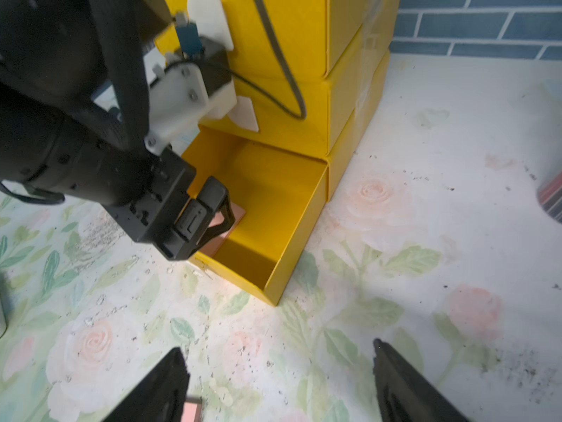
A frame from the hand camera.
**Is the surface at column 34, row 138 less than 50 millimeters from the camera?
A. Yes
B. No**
B

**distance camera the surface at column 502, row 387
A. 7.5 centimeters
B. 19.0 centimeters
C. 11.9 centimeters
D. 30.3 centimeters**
B

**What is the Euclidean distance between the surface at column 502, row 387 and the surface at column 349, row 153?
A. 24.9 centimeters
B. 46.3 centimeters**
A

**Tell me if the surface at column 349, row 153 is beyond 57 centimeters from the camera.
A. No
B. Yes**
A

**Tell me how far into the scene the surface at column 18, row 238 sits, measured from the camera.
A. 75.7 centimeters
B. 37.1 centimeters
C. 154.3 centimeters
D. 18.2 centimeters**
B

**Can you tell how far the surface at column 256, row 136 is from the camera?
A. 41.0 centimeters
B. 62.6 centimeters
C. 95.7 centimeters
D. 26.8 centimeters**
D

